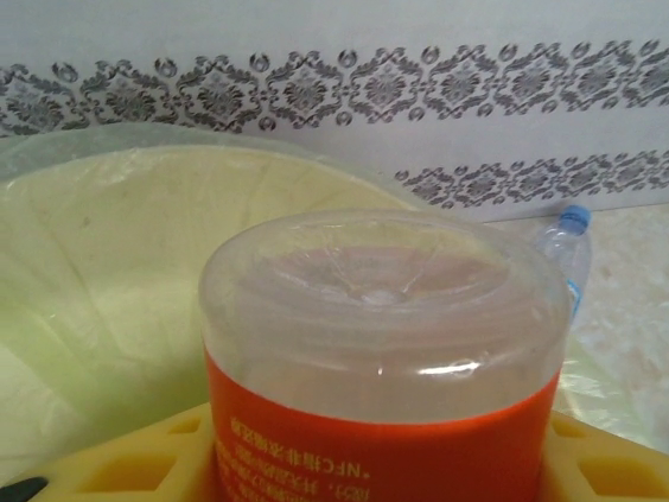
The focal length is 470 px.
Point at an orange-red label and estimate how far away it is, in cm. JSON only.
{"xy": [306, 478], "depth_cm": 5.8}
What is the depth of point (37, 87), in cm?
29.3
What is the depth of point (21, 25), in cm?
25.9
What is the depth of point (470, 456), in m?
0.059
